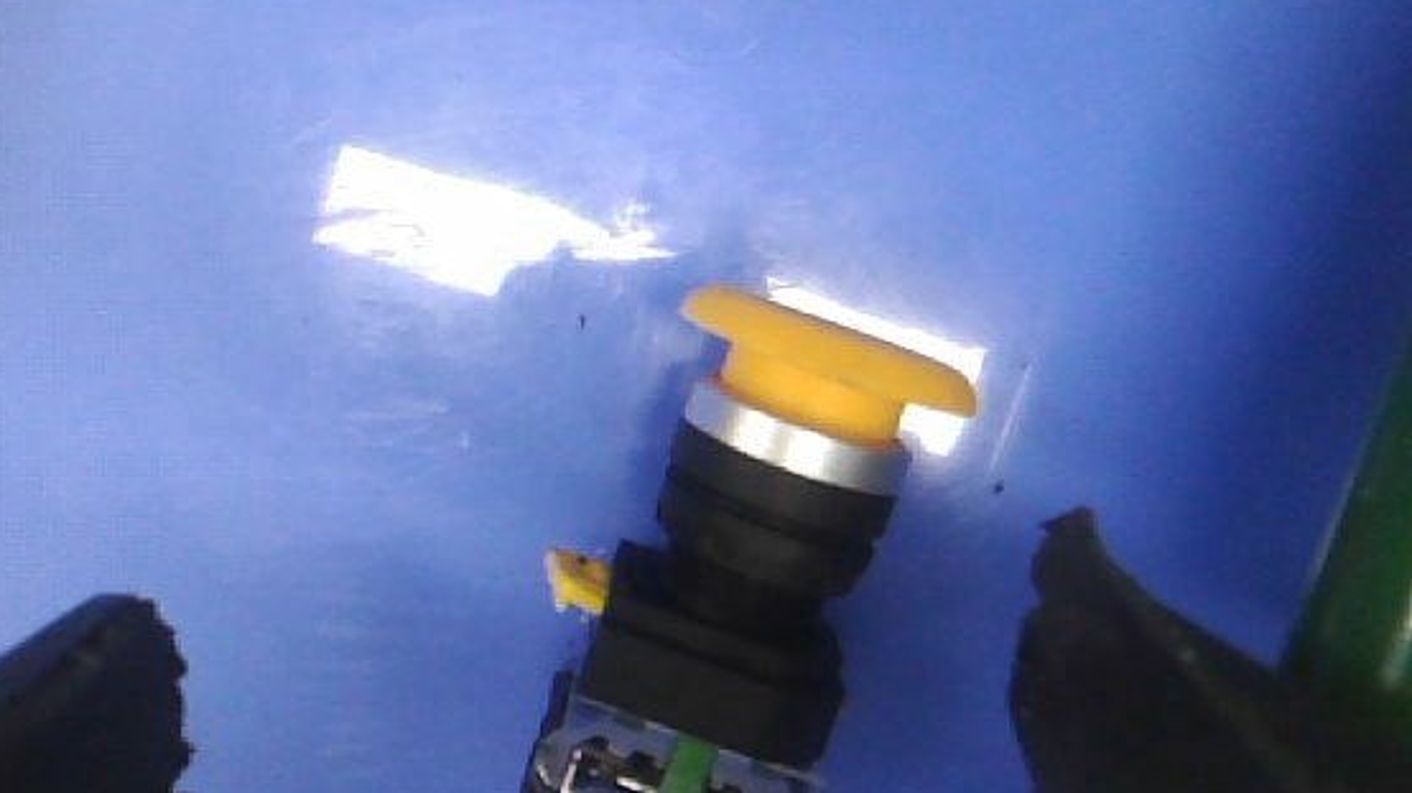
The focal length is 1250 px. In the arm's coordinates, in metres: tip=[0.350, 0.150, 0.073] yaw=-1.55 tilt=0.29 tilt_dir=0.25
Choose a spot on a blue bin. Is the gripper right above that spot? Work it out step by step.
Blue bin: at (240, 439)
Spot straight below the gripper: (610, 611)
Gap right in the picture ≈ -0.056 m
Gap up in the picture ≈ 0.017 m
Picture right, in the arm's axes = (cos(yaw), sin(yaw)) = (cos(-1.55), sin(-1.55)) = (0.021, -1.000)
Picture up, in the arm's axes = (-sin(yaw), cos(yaw)) = (1.000, 0.021)
Move = gap right × picture right + gap up × picture up = -0.056 × (0.021, -1.000) + 0.017 × (1.000, 0.021) = (0.016, 0.056) m
Goal = tip + move = (0.350, 0.150) + (0.016, 0.056) = (0.366, 0.206) m
Distance to move = √(0.016² + 0.056²) = 0.058 m
Lined up (within 0.02 m)? 0.058 ≥ 0.02, so no
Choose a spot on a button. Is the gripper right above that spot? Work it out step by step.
Button: at (737, 613)
Spot straight below the gripper: (610, 611)
Gap right in the picture ≈ 0.017 m
Gap up in the picture ≈ 0.000 m
Picture right, in the arm's axes = (cos(yaw), sin(yaw)) = (cos(-1.55), sin(-1.55)) = (0.021, -1.000)
Picture up, in the arm's axes = (-sin(yaw), cos(yaw)) = (1.000, 0.021)
Move = gap right × picture right + gap up × picture up = 0.017 × (0.021, -1.000) + 0.000 × (1.000, 0.021) = (0.000, -0.017) m
Goal = tip + move = (0.350, 0.150) + (0.000, -0.017) = (0.350, 0.133) m
Distance to move = √(0.000² + (-0.017)²) = 0.017 m
Lined up (within 0.02 m)? 0.017 < 0.02, so yes
